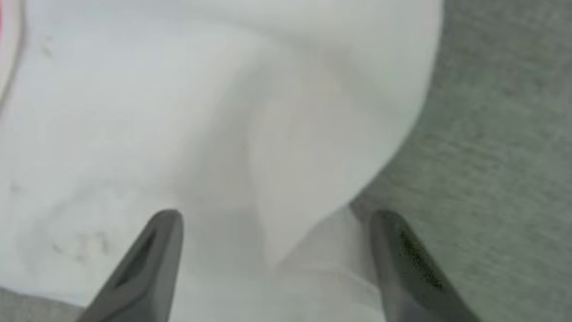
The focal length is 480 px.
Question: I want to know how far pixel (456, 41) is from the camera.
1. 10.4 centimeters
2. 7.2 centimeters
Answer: 1. 10.4 centimeters

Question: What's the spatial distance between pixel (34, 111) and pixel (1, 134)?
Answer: 1.2 centimeters

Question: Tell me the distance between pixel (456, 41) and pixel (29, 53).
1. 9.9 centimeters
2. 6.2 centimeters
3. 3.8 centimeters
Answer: 1. 9.9 centimeters

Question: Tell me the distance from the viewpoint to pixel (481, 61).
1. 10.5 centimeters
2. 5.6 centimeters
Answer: 1. 10.5 centimeters

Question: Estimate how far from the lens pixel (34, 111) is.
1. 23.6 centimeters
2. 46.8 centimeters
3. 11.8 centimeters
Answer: 3. 11.8 centimeters

